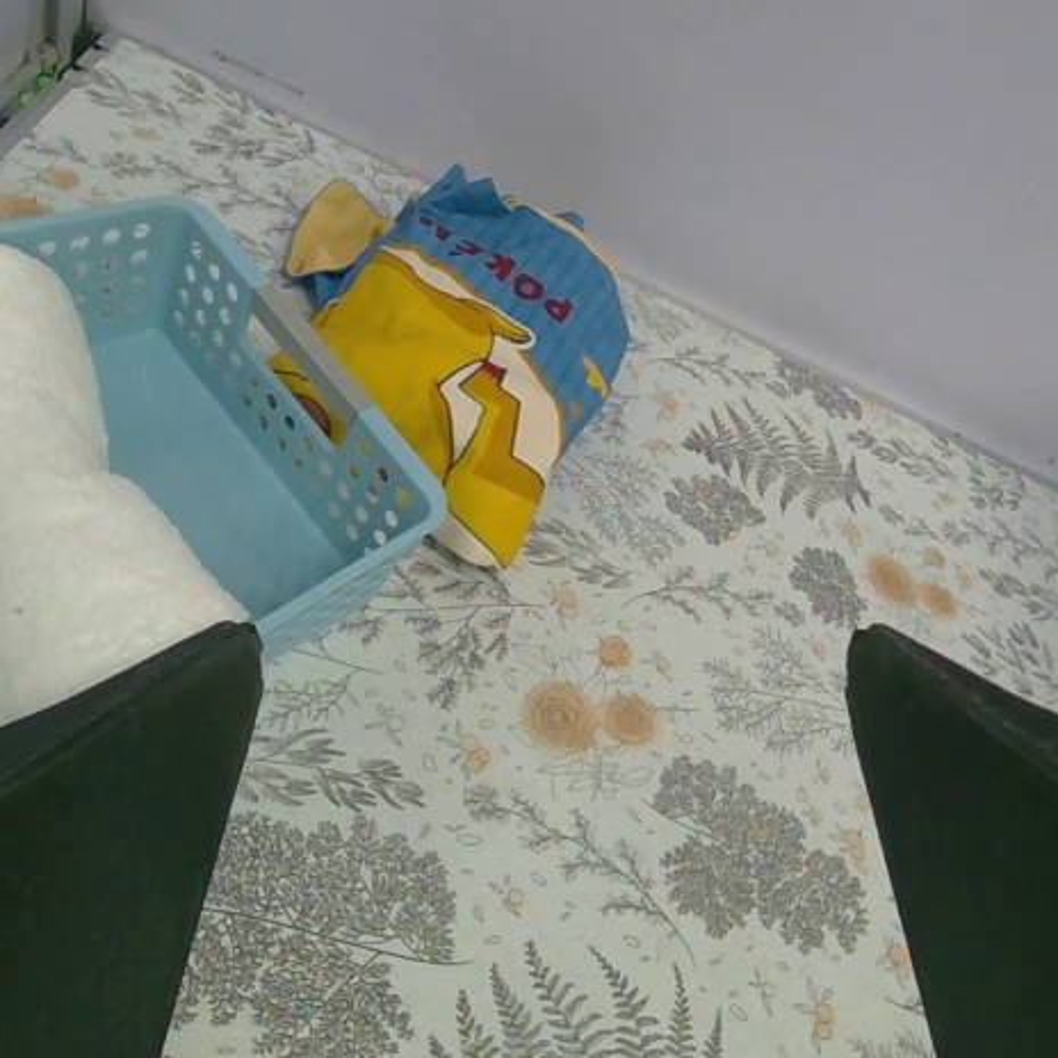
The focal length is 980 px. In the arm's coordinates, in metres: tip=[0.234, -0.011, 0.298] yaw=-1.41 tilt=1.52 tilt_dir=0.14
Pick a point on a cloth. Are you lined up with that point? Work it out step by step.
Cloth: at (468, 293)
Going straight down, the gripper lands at: (234, 1006)
Gap right in the image ≈ 0.048 m
Gap up in the image ≈ 0.369 m
Image right, in the arm's axes = (cos(yaw), sin(yaw)) = (cos(-1.41), sin(-1.41)) = (0.160, -0.987)
Image up, in the arm's axes = (-sin(yaw), cos(yaw)) = (0.987, 0.160)
Move = gap right × image right + gap up × image up = 0.048 × (0.160, -0.987) + 0.369 × (0.987, 0.160) = (0.372, 0.012) m
Goal = tip + move = (0.234, -0.011) + (0.372, 0.012) = (0.606, 0.001) m
Length of the move = √(0.372² + 0.012²) = 0.372 m
Lined up (within 0.02 m)? 0.372 ≥ 0.02, so no
